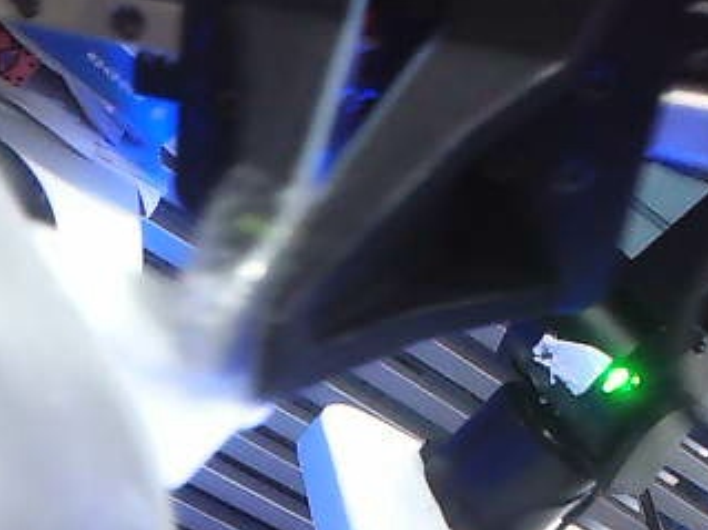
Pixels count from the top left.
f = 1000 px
- Work out how far the spot at pixel [72, 198] is from the camera's viewpoint. [inches] No need to be exact. Answer in a sentence.
- It's about 18 inches away.
- How much distance separates the camera from the spot at pixel [584, 253], in inches? No need to be exact. Tell me briefly.
- Roughly 6 inches from the viewpoint.
- I wonder if the spot at pixel [538, 178] is further away from the camera than the spot at pixel [220, 511]. Return a boolean.
- false
- Where along the depth axis is the spot at pixel [216, 287], counting from the camera, in inches? No need to be exact. Tell me briefly.
- Roughly 4 inches from the viewpoint.
- Find the depth of the spot at pixel [345, 111]. [inches] No need to be exact. Tell me briefly.
- Maybe 5 inches.
